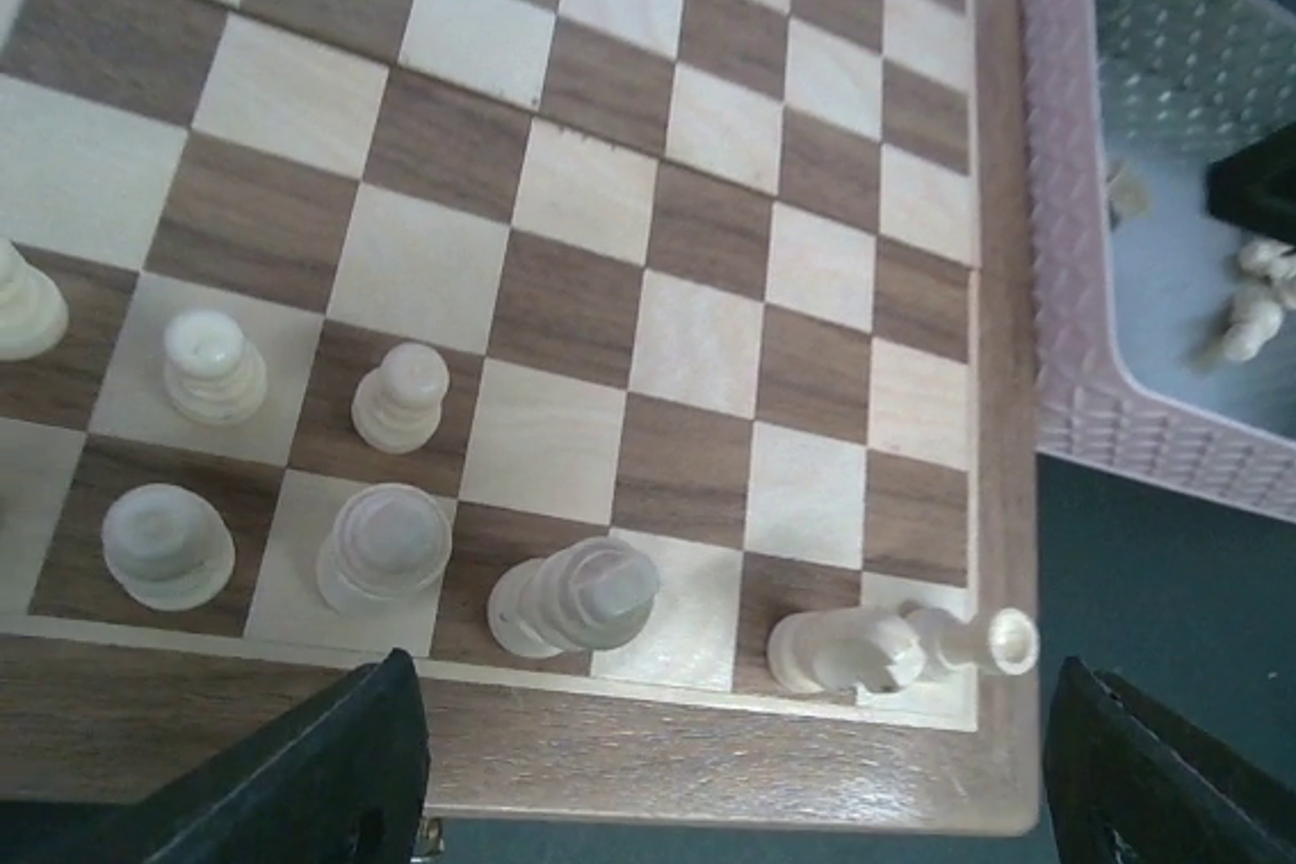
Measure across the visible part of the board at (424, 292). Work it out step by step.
True span ~ 19.9 cm
Edge pixels: (65, 292), (968, 292)
Span in the image = 968 - 65 = 903 px
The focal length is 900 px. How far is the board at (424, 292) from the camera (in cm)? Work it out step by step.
Depth = focal length * true span / span in the image = 900 * 19.9 / 903 = 19.8 cm
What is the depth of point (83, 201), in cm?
15.4
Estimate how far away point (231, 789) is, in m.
0.064
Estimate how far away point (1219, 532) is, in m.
0.300
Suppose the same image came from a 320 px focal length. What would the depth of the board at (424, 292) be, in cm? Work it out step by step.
Depth = focal length * true span / span in the image = 320 * 19.9 / 903 = 7.1 cm
